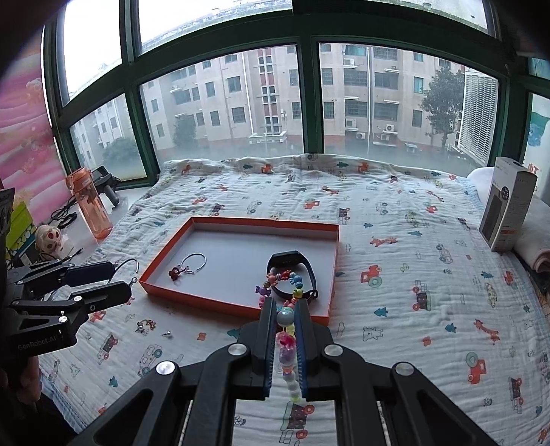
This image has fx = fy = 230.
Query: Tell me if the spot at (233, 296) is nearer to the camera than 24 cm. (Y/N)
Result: N
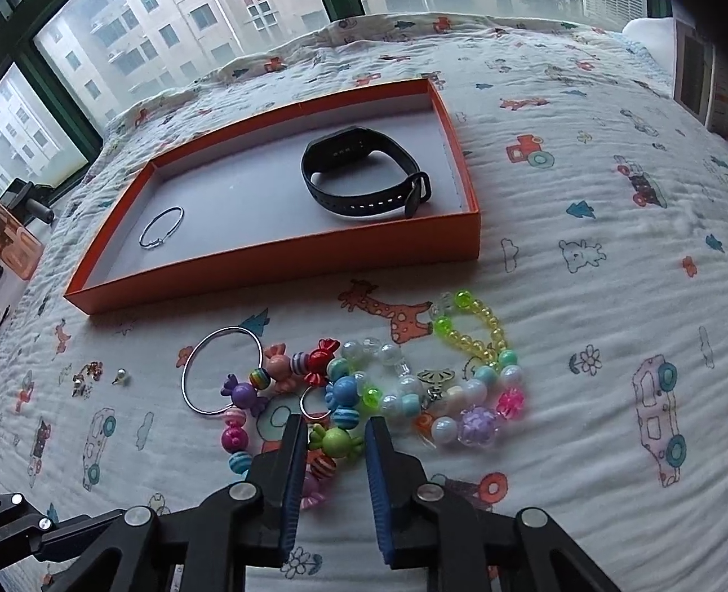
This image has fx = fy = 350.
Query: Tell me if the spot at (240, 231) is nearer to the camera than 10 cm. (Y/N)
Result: N
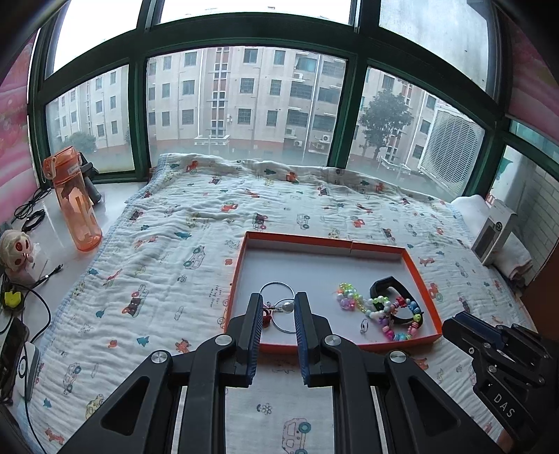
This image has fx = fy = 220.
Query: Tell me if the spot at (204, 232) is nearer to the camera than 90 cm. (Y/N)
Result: Y
